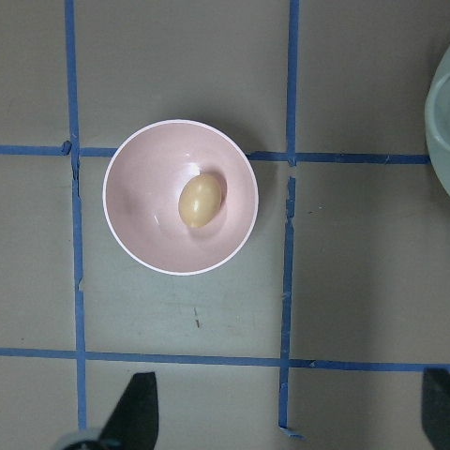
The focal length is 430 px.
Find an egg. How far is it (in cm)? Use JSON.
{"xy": [199, 205], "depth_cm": 44.4}
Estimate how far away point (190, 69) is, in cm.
46.7
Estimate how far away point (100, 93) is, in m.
0.472
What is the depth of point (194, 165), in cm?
47.3
